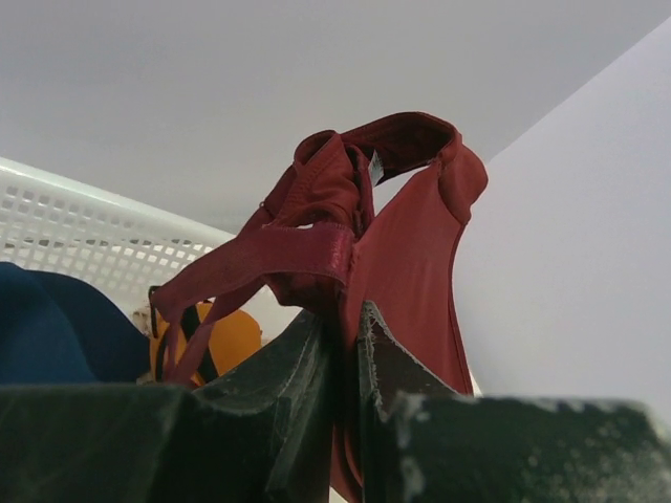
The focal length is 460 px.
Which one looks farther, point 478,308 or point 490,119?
point 478,308

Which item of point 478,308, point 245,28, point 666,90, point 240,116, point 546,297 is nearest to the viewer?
point 245,28

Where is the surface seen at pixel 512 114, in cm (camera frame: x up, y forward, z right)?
(19.8, 64.5, 25.7)

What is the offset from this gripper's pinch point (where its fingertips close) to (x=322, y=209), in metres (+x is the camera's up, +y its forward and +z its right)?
(0.034, 0.010, -0.008)

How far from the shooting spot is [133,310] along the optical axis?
452 millimetres

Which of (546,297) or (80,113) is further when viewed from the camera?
(546,297)

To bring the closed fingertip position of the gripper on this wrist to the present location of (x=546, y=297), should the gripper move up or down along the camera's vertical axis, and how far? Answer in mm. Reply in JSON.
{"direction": "down", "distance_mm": 55}

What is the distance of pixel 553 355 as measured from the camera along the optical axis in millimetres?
709

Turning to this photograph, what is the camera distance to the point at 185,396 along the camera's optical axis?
0.034 m

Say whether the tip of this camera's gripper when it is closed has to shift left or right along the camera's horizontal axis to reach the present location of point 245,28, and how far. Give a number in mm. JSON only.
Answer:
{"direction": "left", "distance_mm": 70}

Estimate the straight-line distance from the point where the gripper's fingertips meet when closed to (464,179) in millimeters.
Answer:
78

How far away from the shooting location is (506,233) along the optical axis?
75.9 centimetres

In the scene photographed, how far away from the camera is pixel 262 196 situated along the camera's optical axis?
571 millimetres

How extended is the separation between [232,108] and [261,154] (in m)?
0.083

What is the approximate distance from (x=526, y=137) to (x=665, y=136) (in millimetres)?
196

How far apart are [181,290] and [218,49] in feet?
0.900

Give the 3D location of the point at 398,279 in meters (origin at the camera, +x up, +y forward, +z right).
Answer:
(-0.010, 0.160, 0.023)

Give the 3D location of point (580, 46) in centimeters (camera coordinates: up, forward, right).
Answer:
(26.1, 55.9, 31.2)

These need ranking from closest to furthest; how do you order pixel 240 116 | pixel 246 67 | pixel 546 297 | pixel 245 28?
pixel 245 28, pixel 246 67, pixel 240 116, pixel 546 297

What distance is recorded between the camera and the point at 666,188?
59.7cm

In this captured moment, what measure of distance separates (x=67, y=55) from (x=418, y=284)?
0.963ft

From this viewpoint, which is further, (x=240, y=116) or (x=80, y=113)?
(x=240, y=116)

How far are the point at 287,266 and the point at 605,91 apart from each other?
71.0 cm

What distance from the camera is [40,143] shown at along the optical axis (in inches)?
14.53

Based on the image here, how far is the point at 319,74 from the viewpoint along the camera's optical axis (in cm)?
41.7

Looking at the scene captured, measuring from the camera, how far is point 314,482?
8.3cm

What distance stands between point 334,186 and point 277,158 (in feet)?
1.168
